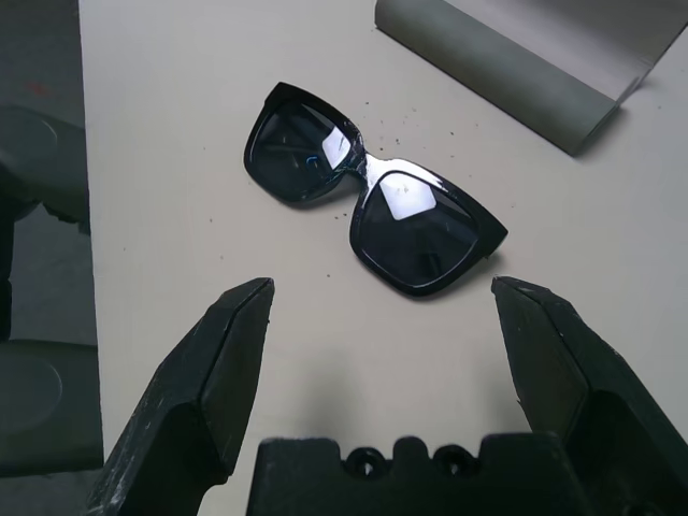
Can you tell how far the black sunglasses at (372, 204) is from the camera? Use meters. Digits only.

0.20

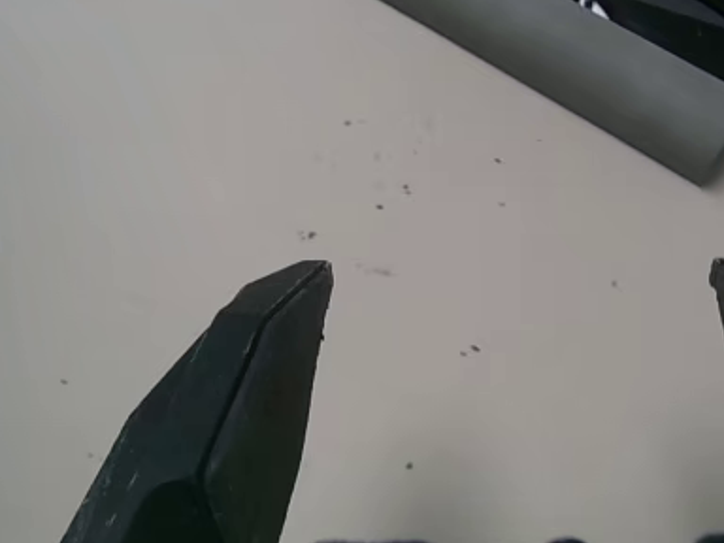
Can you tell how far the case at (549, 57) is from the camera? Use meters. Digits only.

0.24

